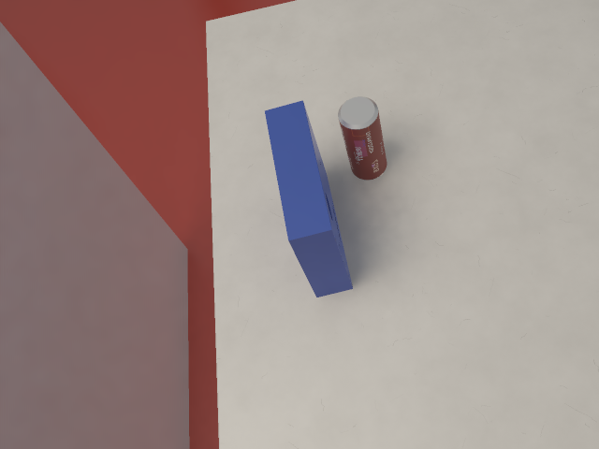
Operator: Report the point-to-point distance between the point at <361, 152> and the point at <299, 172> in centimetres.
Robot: 14.7
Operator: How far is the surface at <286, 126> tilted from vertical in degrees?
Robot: 90
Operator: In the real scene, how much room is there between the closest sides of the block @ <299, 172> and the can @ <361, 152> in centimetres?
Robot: 3.7
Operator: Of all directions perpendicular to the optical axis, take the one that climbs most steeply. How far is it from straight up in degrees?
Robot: 60
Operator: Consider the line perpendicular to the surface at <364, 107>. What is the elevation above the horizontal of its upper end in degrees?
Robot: 90
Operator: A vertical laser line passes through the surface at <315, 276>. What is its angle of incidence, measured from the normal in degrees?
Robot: 90
